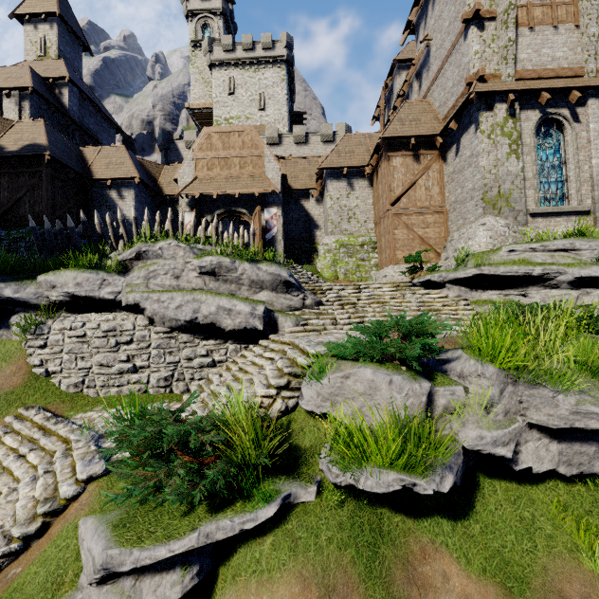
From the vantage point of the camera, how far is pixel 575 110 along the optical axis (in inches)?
504

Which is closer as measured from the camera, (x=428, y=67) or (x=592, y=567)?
(x=592, y=567)

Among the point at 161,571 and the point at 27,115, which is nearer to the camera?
the point at 161,571

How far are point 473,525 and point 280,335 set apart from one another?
6.67 m

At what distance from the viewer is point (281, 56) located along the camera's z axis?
39.4m

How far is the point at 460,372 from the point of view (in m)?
5.19

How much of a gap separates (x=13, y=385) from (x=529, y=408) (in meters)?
13.3

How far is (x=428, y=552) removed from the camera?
433cm

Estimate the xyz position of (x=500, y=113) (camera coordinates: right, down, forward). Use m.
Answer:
(8.37, -7.73, 12.62)

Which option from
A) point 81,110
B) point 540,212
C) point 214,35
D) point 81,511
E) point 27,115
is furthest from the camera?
point 214,35

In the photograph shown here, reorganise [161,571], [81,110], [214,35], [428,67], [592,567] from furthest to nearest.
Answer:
[214,35]
[81,110]
[428,67]
[592,567]
[161,571]

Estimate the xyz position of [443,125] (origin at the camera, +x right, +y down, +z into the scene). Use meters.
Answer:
(7.49, -9.05, 15.82)

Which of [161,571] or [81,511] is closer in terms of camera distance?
[161,571]

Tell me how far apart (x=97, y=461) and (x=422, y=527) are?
582cm

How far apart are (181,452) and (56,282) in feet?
30.0

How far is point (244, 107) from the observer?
39683 millimetres

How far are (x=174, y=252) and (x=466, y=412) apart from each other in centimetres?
1013

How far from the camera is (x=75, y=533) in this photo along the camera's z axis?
4603mm

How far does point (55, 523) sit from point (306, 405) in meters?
4.50

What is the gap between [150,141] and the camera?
7822 centimetres

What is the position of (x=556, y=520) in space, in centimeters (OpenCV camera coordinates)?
(390, 335, 458)

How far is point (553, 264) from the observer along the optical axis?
34.5 ft

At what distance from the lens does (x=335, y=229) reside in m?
18.8
